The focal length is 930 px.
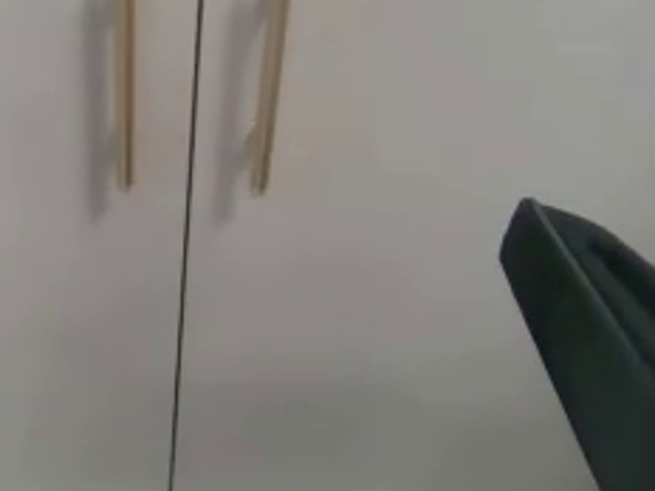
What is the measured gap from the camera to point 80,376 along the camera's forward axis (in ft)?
2.144

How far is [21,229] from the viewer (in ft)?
1.833

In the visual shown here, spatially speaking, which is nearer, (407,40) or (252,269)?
(407,40)

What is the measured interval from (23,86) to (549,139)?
0.971 ft

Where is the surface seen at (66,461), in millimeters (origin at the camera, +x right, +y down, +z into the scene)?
(-211, 177, 717)

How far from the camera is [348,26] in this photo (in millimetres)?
497

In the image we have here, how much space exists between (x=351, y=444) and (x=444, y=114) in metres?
0.301

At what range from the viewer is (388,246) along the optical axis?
60.1 cm

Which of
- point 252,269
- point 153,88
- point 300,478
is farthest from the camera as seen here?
point 300,478

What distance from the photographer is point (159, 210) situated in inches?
22.14

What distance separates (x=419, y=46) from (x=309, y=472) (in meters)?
0.383

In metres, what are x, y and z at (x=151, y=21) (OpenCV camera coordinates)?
(-0.093, -0.118, 0.480)

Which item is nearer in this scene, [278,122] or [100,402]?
[278,122]

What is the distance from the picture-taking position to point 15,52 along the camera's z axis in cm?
47.9

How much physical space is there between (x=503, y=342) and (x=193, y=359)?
213 millimetres

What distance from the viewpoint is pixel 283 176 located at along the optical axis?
1.824 feet

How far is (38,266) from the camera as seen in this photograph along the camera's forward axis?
58.0 centimetres
